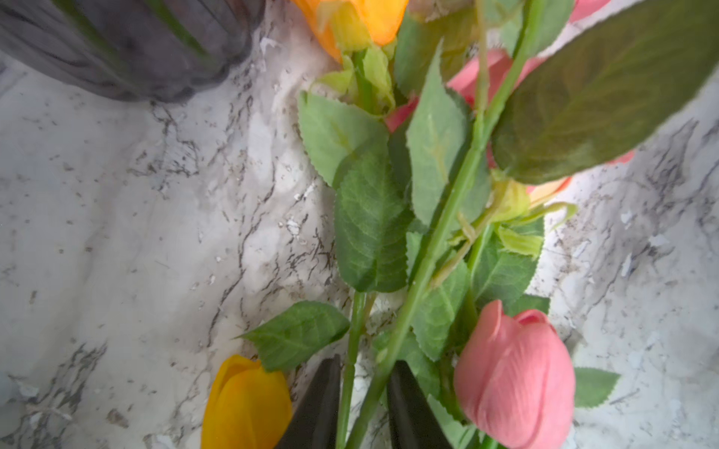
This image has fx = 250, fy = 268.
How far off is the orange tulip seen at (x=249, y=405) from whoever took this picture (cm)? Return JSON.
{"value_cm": 9.3}

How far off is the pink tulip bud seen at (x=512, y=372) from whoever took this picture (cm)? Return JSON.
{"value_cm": 8.3}

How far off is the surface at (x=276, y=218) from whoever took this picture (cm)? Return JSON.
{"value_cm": 12.0}

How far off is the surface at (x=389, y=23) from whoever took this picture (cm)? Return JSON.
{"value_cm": 9.2}

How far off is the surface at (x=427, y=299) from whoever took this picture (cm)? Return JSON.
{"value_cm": 9.2}

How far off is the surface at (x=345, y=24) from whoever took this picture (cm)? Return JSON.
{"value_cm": 8.9}

